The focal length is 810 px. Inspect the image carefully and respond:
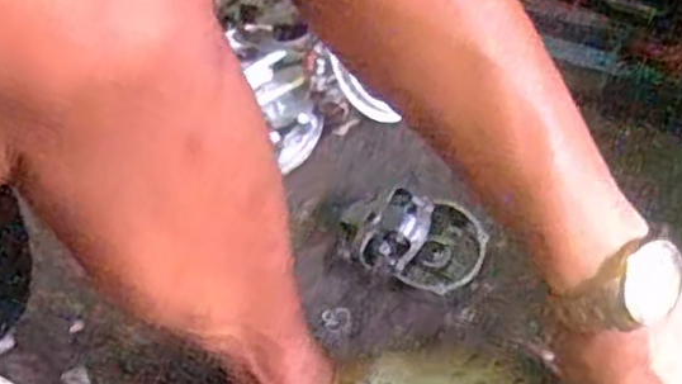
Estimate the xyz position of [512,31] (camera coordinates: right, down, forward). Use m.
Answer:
(0.075, -0.070, 0.350)

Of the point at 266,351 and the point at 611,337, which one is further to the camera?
the point at 266,351

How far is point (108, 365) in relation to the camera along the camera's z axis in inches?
28.85

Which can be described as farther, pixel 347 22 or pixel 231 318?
pixel 231 318

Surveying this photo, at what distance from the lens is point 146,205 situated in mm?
336

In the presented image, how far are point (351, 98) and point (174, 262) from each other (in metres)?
0.458

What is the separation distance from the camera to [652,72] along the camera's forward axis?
850 mm

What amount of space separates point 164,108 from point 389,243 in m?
0.463

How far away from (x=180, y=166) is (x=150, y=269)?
6.3cm

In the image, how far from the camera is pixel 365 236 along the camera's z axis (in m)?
0.736

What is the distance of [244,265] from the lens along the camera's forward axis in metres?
0.398

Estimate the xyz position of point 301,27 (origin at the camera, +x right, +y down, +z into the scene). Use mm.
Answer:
(-37, -157, 796)

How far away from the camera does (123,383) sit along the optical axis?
0.723 meters

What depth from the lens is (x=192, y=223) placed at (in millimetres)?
357

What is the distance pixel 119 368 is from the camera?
0.733 metres

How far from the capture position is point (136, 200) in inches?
13.01

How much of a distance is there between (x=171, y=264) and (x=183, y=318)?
49 millimetres

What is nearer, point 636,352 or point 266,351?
point 636,352

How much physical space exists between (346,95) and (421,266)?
0.190m

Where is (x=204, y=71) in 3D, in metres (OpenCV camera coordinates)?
(-0.048, -0.043, 0.297)

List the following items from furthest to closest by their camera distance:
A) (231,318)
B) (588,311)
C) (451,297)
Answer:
(451,297) → (231,318) → (588,311)

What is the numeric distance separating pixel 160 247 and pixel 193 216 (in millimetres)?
21

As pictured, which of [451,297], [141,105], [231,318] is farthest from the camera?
[451,297]
